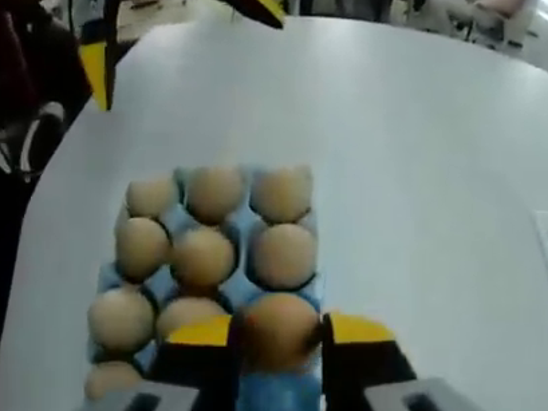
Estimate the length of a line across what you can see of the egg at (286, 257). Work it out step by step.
Real size ≈ 3.7 cm
Endpoints: (252, 257), (315, 257)
Size in the image = 315 - 252 = 63 px
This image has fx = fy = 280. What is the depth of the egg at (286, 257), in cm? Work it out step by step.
Depth = focal length × real size / size in the image = 280 × 3.7 / 63 = 16.4 cm
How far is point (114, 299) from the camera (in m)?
0.130
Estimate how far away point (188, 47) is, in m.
0.417
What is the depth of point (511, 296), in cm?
16.7
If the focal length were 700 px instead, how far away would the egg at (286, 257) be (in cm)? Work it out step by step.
Depth = focal length × real size / size in the image = 700 × 3.7 / 63 = 41.1 cm
